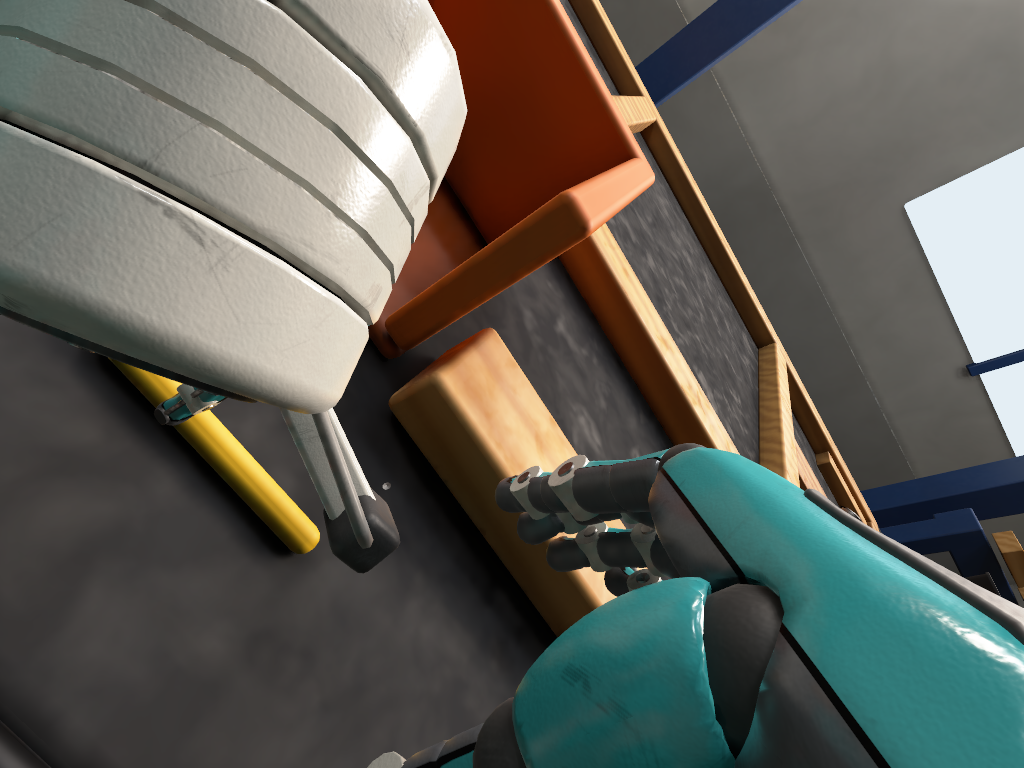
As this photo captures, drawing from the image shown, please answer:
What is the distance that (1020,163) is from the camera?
2.943 m

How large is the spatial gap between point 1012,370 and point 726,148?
7.927 feet

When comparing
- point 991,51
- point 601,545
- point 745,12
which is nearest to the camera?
point 601,545

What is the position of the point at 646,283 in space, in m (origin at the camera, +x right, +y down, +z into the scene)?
(0.268, -0.200, 1.018)

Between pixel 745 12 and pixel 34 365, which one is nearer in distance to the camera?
pixel 34 365

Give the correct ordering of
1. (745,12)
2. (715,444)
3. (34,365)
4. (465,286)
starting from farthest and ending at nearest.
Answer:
(745,12) > (715,444) > (465,286) > (34,365)

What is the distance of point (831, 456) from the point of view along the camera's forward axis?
1.731 m

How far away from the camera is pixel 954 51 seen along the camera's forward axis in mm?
2858

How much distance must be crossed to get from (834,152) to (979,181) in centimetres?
80.6

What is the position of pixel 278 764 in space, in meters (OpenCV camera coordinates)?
(-0.116, 0.188, 0.253)

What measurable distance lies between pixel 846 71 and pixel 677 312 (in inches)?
121.51

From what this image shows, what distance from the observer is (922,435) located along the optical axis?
12.537 feet

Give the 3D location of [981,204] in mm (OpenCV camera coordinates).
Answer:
(2839, -1085, 3089)

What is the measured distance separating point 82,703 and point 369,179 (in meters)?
0.265

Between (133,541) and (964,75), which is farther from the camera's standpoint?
(964,75)

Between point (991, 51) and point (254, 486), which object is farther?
point (991, 51)

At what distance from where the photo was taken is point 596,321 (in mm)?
757

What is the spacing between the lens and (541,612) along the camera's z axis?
41.9 cm

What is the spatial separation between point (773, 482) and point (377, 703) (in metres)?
0.312

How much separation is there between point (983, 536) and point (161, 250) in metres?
3.096

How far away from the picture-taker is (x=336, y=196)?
0.063 meters

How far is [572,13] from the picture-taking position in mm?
1435

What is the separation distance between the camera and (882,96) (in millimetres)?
3058
